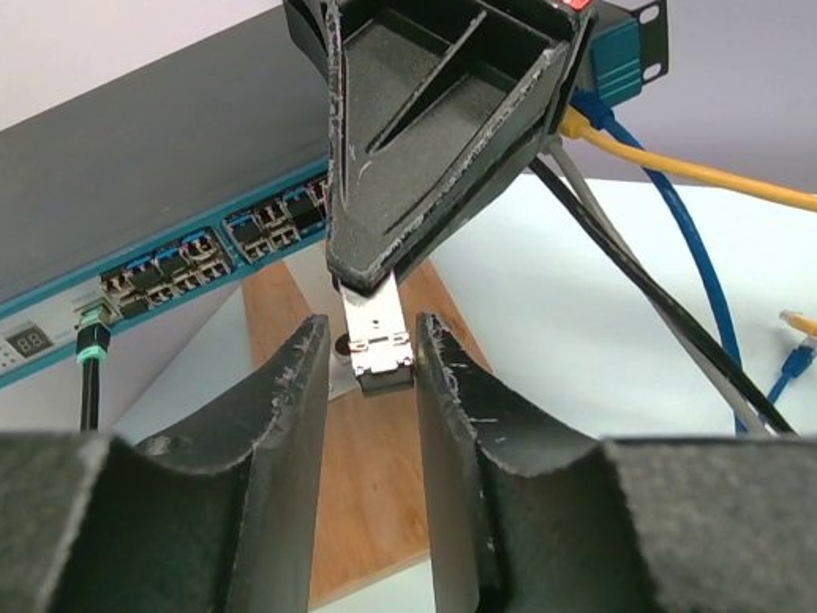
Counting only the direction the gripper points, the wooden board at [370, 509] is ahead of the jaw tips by 73 millimetres.
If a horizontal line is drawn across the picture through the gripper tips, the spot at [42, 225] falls above it.
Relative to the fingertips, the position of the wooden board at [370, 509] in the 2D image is lower.
